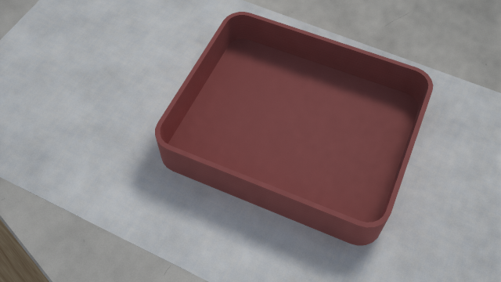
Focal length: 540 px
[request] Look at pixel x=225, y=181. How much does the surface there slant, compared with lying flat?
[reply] 90°
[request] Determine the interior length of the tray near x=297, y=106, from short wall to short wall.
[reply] 7.8 in
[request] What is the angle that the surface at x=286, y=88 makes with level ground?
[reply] 0°
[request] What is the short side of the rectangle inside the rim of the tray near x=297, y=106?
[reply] 6.4 in
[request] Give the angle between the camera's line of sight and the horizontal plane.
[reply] 58°
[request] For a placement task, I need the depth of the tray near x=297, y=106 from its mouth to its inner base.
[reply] 1.4 in
